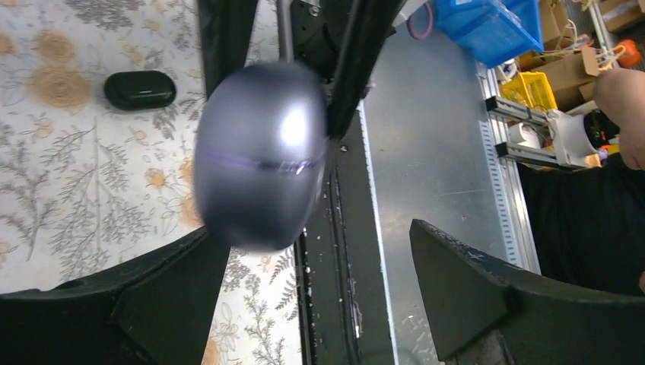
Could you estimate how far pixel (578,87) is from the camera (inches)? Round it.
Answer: 100 inches.
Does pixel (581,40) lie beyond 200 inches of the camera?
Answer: No.
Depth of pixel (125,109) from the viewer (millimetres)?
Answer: 325 millimetres.
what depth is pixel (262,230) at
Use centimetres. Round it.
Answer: 7 centimetres.
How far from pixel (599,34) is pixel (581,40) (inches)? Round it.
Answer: 11 inches.
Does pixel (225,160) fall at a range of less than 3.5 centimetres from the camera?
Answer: No.
